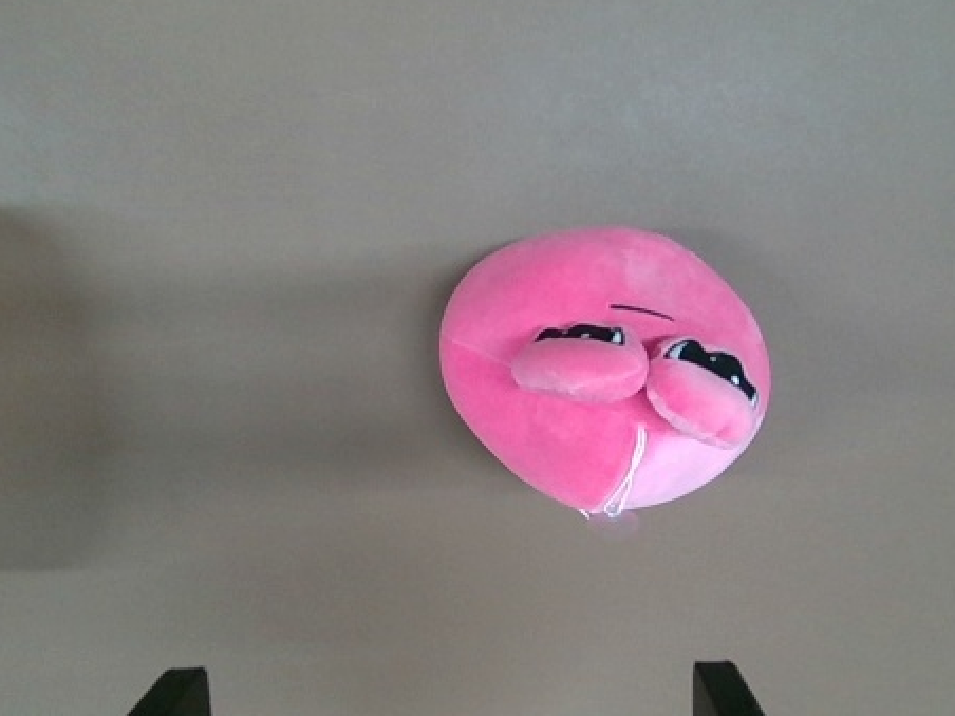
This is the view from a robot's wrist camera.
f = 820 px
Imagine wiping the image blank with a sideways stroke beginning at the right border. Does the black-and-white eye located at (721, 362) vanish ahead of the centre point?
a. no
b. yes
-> b
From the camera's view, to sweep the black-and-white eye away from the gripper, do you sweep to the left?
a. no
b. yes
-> a
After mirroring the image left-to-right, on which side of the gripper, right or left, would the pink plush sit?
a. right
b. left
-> b
